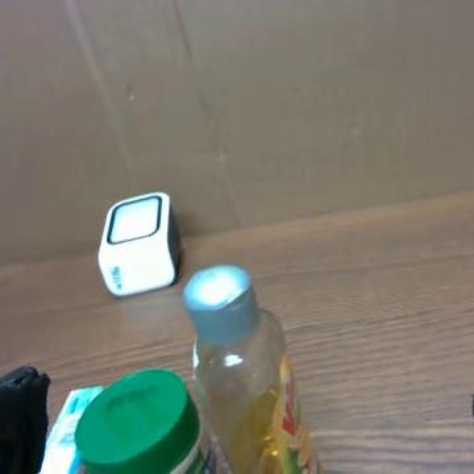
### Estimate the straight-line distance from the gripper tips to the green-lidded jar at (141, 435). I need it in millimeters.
167

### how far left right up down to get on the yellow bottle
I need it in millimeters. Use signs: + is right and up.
-11, -75

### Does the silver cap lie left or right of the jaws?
left

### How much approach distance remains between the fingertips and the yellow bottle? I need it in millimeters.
74

